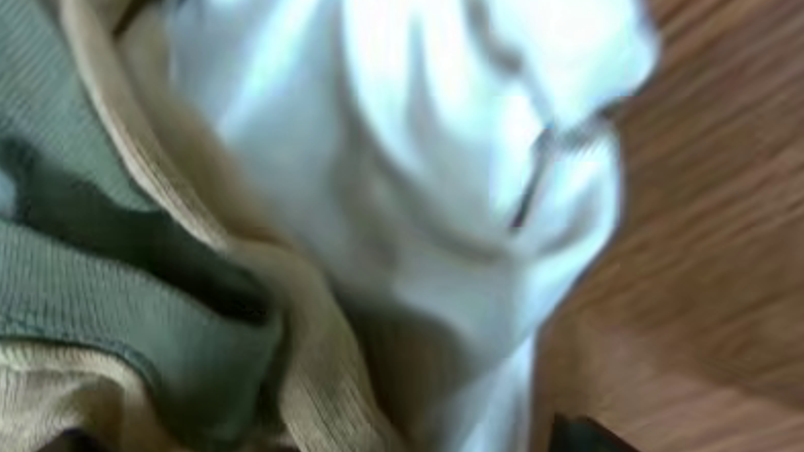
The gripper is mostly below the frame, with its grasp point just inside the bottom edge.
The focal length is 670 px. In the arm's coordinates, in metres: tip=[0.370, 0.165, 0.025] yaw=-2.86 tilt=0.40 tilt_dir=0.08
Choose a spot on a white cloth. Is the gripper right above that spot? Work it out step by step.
White cloth: at (410, 29)
Going straight down, the gripper lands at: (403, 358)
Error right in the picture: about -0.004 m
Error up in the picture: about 0.055 m
Picture right, in the arm's axes = (cos(yaw), sin(yaw)) = (cos(-2.86), sin(-2.86)) = (-0.961, -0.278)
Picture up, in the arm's axes = (-sin(yaw), cos(yaw)) = (0.278, -0.961)
Move = error right * picture right + error up * picture up = -0.004 * (-0.961, -0.278) + 0.055 * (0.278, -0.961) = (0.019, -0.052) m
New position = tip + move = (0.370, 0.165) + (0.019, -0.052) = (0.389, 0.113) m
Distance to move = sqrt(0.019^2 + (-0.052)^2) = 0.055 m
Lined up (within 0.02 m)? 0.055 >= 0.02, so no
